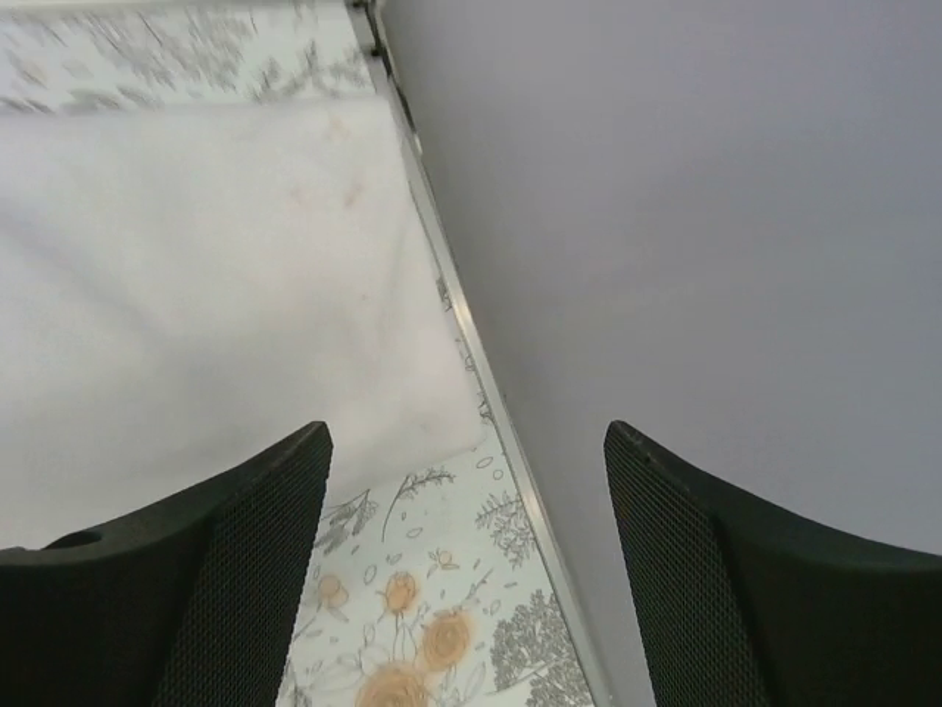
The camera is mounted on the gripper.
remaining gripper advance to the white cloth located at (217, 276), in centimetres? 12.1
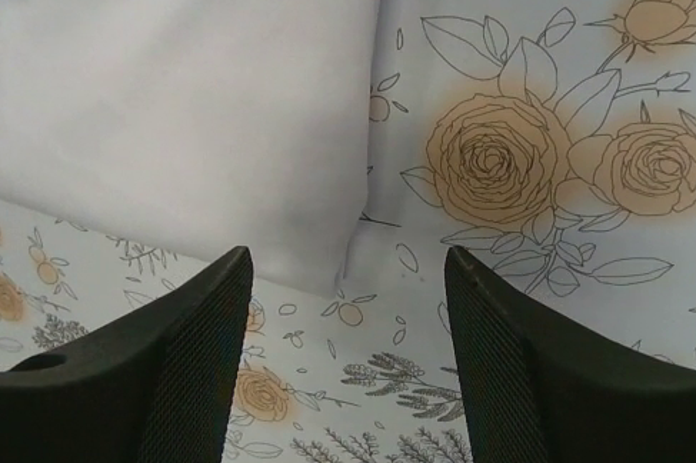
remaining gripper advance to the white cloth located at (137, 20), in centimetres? 6.7
